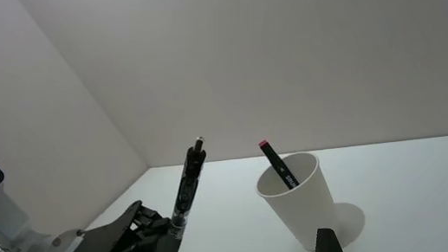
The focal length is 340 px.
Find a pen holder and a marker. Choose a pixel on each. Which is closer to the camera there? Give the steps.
Pen holder: pixel (304, 207), depth ≈ 41.3 cm
Marker: pixel (277, 164), depth ≈ 45.5 cm
Compare the depths: 41.3 < 45.5
Answer: pen holder
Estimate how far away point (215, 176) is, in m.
0.825
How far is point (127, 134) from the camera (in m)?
1.064
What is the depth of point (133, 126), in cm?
100.5
